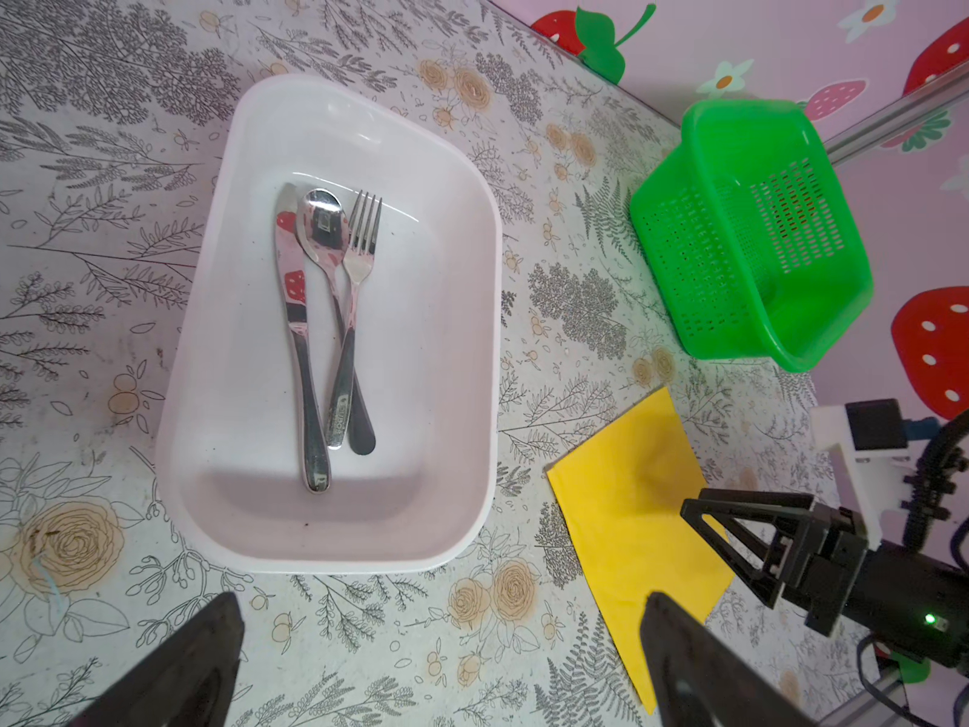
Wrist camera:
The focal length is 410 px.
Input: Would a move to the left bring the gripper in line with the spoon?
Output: yep
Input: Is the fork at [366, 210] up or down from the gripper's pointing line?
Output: up
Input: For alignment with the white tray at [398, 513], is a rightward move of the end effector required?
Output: nope
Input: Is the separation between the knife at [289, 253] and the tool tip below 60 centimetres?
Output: yep
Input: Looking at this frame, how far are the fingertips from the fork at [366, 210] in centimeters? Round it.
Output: roughly 28 centimetres
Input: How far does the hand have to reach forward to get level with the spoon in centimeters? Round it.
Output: roughly 24 centimetres
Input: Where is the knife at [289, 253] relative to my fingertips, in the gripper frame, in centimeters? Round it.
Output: left: 10 centimetres, then up: 4 centimetres, then forward: 22 centimetres
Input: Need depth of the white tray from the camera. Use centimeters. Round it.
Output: roughly 27 centimetres
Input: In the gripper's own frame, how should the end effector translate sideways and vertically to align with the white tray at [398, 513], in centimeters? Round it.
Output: left: 3 centimetres, then down: 11 centimetres
